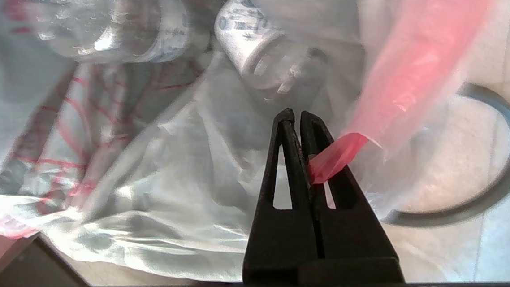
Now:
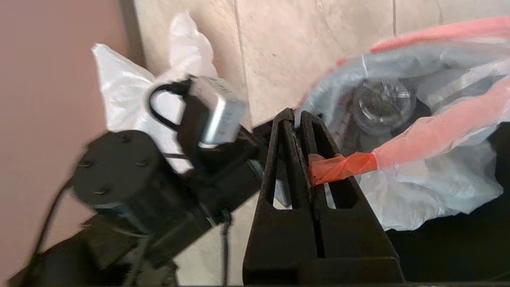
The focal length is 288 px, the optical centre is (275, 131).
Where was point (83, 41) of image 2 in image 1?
out of view
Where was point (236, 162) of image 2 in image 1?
out of view
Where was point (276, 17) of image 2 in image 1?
out of view
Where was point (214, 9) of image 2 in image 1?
out of view
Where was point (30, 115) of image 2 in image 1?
out of view
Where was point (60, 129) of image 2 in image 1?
out of view
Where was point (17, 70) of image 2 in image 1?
out of view
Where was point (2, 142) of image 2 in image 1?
out of view
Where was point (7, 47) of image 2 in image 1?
out of view
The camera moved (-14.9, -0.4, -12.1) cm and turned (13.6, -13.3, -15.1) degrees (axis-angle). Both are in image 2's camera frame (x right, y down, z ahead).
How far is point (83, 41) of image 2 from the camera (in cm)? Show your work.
Match in image 1: out of view, so can't triangulate
Depth ≈ 61.0 cm
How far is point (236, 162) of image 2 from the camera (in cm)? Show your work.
Match in image 1: out of view, so can't triangulate
Depth ≈ 24.8 cm
